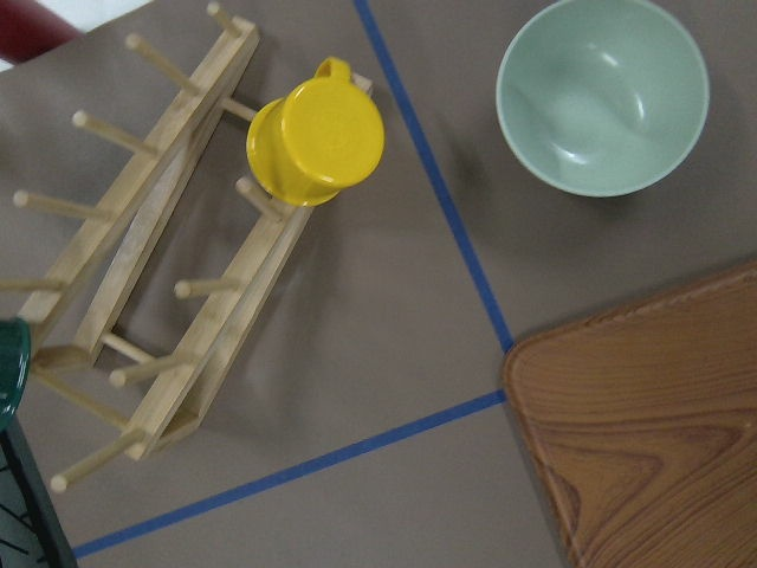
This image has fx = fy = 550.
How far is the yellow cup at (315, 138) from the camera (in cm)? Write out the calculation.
Real size ~ 6.3 cm
Endpoints: (284, 98), (352, 186)
Size in the image = sqrt((352 - 284)**2 + (186 - 98)**2) = 111 px
Depth = focal length * real size / size in the image = 550 * 6.3 / 111 = 31.2 cm
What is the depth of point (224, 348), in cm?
42.2
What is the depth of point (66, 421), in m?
0.453
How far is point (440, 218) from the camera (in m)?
0.422
